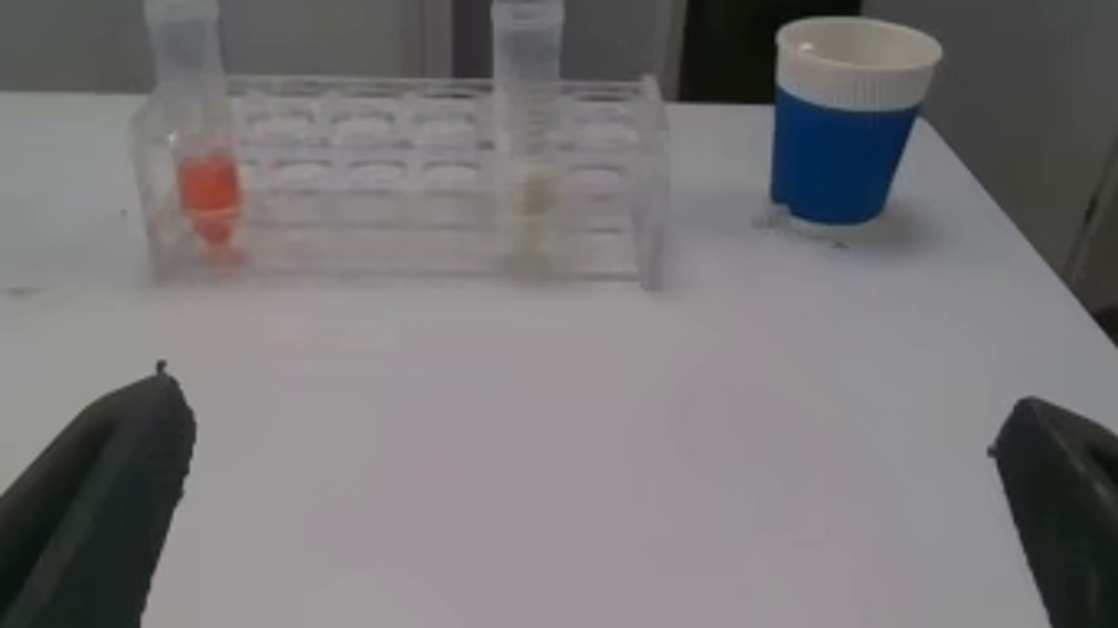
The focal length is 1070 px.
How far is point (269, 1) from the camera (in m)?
1.275
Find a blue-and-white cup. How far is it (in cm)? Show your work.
Position in the image: (858, 63)
Edges: (850, 225), (861, 16)
Apparent size = sqrt((861 - 850)^2 + (225 - 16)^2) = 209 px
Actual size: about 10.4 cm
Distance from the camera = focal length * actual size / apparent size = 1070 * 10.4 / 209 = 53.2 cm
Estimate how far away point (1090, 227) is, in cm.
158.8
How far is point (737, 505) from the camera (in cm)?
37.9
